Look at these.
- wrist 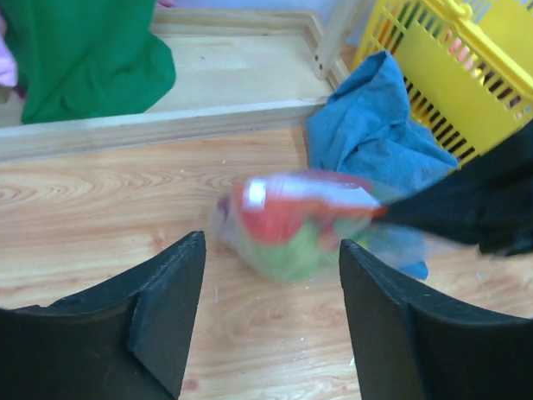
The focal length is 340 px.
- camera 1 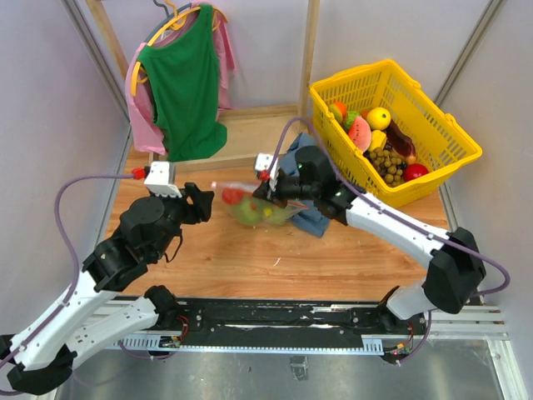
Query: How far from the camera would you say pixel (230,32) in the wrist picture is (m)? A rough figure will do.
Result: 0.64 m.
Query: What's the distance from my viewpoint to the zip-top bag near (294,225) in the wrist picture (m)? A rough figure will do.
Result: 0.29 m.
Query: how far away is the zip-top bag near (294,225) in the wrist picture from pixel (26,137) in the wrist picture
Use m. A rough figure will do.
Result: 0.36 m.
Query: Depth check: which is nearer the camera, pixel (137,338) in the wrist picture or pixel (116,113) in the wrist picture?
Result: Pixel (137,338) in the wrist picture.
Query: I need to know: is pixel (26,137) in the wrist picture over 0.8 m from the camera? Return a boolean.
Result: False
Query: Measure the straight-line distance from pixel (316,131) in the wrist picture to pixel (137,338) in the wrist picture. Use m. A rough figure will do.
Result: 0.48 m.
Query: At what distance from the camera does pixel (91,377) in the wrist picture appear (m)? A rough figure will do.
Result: 0.06 m.
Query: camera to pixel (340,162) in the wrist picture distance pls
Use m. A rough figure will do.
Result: 0.46 m.
